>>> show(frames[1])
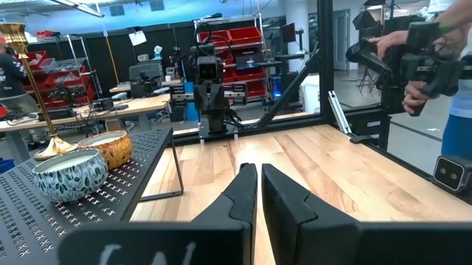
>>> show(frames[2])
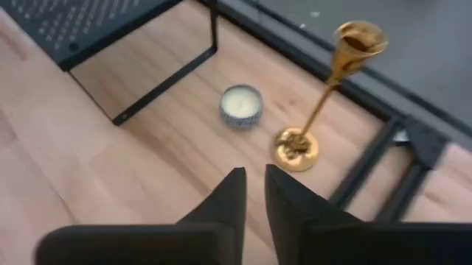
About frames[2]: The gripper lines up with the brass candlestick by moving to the right.
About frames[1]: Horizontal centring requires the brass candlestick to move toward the right.
